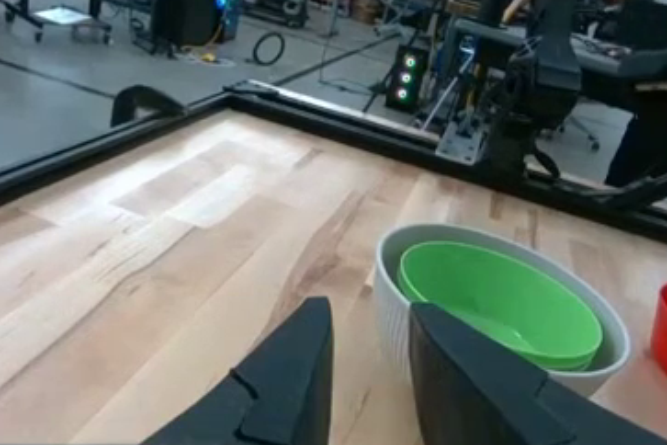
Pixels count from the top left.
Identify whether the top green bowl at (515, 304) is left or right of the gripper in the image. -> My answer: right.
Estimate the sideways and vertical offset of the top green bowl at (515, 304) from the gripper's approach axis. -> It's 12 cm to the right and 14 cm down.
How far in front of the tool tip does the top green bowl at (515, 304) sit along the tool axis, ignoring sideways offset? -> Estimated 27 cm.
